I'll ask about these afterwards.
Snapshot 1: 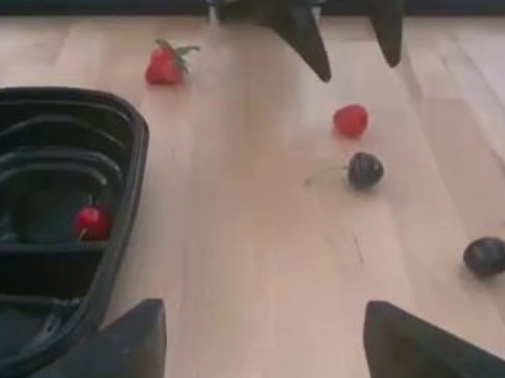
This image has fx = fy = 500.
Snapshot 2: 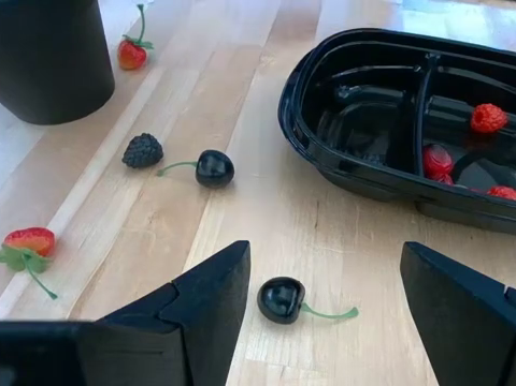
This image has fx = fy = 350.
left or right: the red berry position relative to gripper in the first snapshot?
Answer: Right.
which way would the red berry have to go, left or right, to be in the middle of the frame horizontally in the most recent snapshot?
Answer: Left.
